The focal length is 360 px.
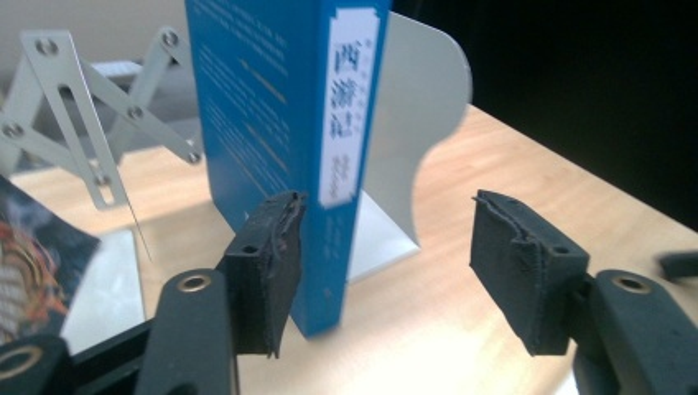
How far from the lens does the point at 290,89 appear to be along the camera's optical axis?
0.499ft

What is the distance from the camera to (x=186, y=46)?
0.815 ft

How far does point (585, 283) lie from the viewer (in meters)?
0.070

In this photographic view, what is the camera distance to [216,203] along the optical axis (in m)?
0.326

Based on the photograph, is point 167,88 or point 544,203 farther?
point 167,88

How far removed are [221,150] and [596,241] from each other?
361 millimetres

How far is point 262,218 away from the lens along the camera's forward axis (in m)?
0.087

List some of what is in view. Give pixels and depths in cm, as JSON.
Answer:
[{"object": "cover", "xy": [33, 264], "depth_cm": 22.2}, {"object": "white bookend plate", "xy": [420, 99], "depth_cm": 26.5}]

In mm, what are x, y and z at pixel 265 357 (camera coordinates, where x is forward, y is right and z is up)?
(231, -55, -104)

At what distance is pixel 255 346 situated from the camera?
7.7 cm

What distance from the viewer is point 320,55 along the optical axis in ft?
0.421

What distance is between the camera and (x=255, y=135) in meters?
0.202

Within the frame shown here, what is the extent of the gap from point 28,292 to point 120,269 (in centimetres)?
5.9

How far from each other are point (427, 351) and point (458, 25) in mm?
1440

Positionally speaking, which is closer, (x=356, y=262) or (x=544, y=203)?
(x=356, y=262)

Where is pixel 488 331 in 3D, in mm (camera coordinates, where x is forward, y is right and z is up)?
(263, 102, -99)

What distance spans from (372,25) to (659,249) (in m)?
0.392

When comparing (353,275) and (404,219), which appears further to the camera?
(404,219)
